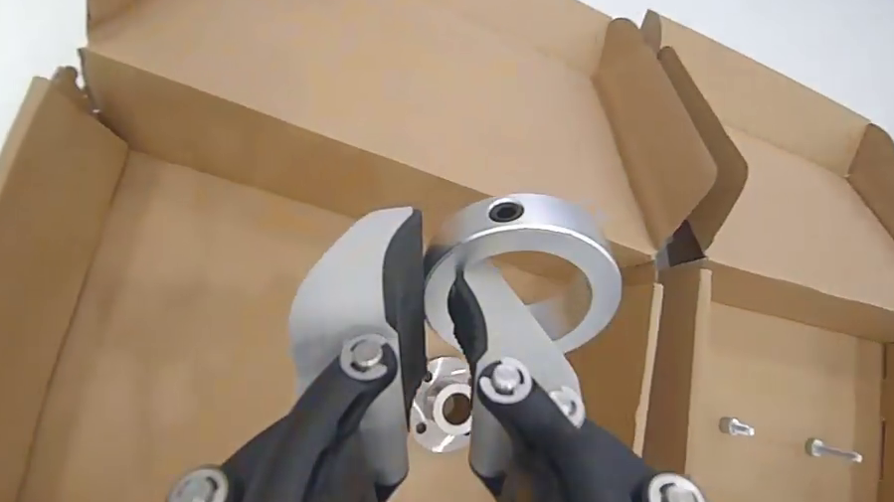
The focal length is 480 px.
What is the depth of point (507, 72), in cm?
34.8
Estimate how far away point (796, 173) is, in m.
0.449
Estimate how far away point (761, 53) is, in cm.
149.1
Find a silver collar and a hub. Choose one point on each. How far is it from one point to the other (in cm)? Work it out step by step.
Silver collar: at (603, 272), depth ≈ 12.3 cm
Hub: at (438, 412), depth ≈ 26.5 cm
Offset in the image plane ≈ 9.2 cm
Depth offset = 26.5 - 12.3 = 14.2 cm
Total distance = sqrt(offset in the image plane^2 + depth offset^2) = sqrt(9.2^2 + 14.2^2) = 16.9 cm
